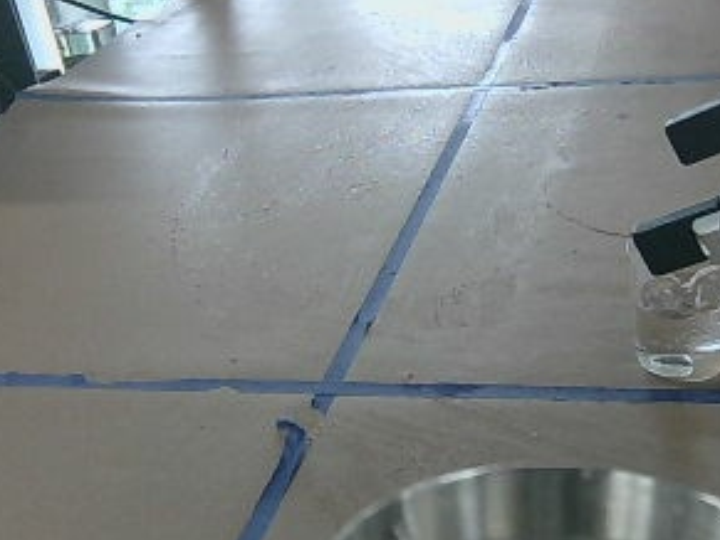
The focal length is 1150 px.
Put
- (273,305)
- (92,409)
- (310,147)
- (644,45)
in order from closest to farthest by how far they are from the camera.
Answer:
(92,409)
(273,305)
(310,147)
(644,45)

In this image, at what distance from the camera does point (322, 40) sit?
1.048 metres

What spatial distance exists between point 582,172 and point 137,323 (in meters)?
0.288

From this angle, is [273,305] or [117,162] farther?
[117,162]

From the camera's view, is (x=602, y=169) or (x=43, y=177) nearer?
(x=602, y=169)

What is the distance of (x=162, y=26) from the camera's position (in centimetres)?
116.5

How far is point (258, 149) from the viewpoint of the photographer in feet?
2.744

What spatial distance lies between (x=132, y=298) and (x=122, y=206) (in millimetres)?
134

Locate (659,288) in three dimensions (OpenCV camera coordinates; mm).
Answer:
(131, 8, 494)

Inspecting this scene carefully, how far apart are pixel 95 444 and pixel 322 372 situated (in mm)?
111

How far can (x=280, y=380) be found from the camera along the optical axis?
565mm

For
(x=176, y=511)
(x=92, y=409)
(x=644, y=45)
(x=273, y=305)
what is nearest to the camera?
(x=176, y=511)

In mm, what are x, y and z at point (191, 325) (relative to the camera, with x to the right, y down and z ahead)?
(-90, 30, 626)

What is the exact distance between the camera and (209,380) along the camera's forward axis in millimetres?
575

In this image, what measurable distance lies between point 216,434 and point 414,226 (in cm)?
21.1

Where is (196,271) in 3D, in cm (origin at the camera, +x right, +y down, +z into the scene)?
(-9.5, 0.1, 68.2)

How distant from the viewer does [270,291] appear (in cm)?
64.6

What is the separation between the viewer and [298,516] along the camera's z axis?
47.1 centimetres

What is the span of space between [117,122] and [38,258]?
0.228 m

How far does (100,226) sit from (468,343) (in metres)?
0.300

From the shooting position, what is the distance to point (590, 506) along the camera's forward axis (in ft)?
0.846

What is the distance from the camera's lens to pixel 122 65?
106.7cm

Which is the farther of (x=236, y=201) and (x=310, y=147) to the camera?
(x=310, y=147)
